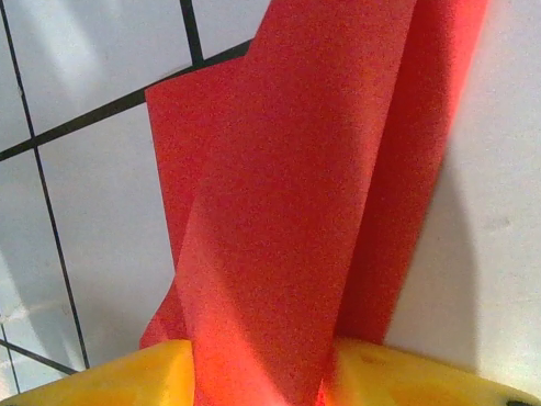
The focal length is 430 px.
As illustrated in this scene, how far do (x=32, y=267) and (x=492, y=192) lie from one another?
19.1 cm

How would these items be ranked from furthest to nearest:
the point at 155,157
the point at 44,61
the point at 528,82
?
the point at 44,61 → the point at 155,157 → the point at 528,82

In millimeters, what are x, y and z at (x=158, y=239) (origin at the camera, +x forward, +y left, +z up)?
(126, 33, -11)

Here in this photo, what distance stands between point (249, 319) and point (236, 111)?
0.131 ft

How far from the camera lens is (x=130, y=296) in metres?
0.142

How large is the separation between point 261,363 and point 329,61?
0.058 m

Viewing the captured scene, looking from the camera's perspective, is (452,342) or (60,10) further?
(60,10)

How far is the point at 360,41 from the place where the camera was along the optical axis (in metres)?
0.065

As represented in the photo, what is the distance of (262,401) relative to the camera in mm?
89

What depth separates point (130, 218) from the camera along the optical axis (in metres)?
0.133

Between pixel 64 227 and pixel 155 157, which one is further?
pixel 64 227

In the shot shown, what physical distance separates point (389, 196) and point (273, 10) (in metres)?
0.037

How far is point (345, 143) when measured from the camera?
0.070 m

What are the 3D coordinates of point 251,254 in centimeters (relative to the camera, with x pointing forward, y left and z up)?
(8.1, 0.4, -1.0)

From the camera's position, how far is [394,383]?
7.1 cm

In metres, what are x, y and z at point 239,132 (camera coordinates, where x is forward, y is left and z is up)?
(0.078, 0.006, 0.013)

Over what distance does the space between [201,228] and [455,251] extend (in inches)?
1.85

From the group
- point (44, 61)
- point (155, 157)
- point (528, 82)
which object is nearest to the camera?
point (528, 82)

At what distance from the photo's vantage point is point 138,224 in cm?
13.0

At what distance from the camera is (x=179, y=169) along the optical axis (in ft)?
0.358

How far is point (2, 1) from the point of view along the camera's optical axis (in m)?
0.158

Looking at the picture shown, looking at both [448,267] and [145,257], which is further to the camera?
[145,257]
